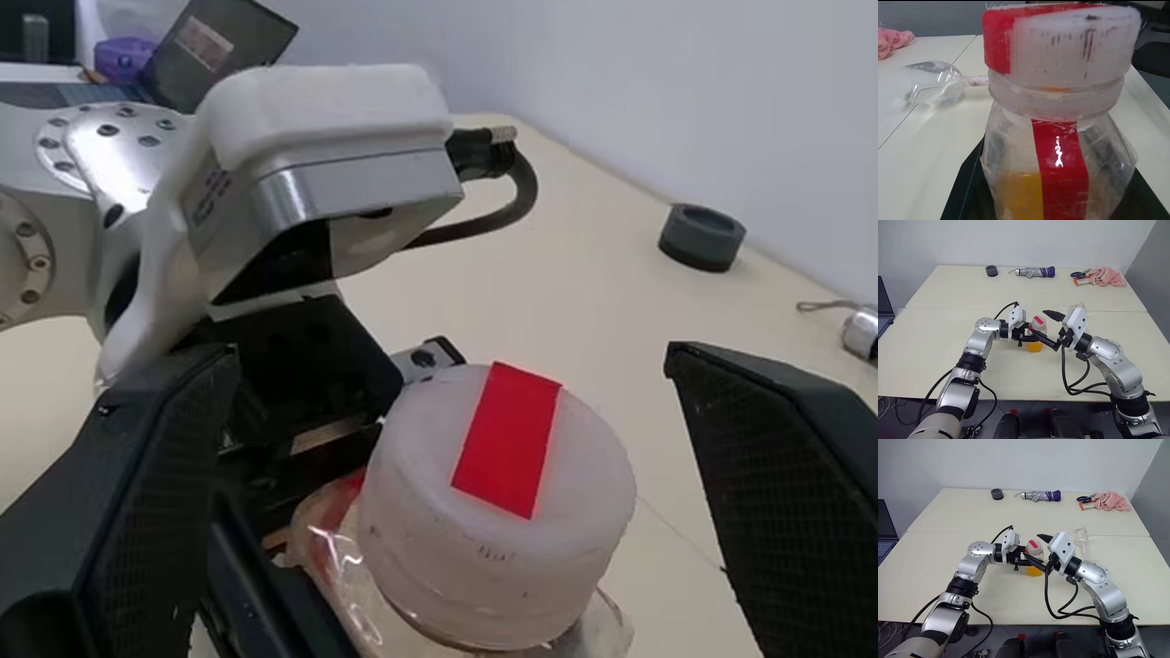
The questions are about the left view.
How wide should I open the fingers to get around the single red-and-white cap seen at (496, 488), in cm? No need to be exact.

4 centimetres

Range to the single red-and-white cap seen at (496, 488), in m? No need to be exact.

0.10 metres

